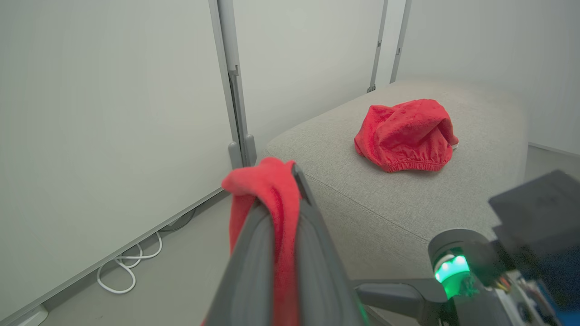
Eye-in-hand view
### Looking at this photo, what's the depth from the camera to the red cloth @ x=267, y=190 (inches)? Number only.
3.1

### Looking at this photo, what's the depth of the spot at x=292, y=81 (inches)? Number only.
37.2

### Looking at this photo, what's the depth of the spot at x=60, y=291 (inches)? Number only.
21.3

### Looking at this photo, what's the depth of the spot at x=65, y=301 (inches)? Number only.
22.5

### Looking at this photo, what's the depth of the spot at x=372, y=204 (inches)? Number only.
15.6

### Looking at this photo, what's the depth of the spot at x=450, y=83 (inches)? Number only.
38.7

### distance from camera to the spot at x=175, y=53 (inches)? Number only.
22.5

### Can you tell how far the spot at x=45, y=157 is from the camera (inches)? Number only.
17.5

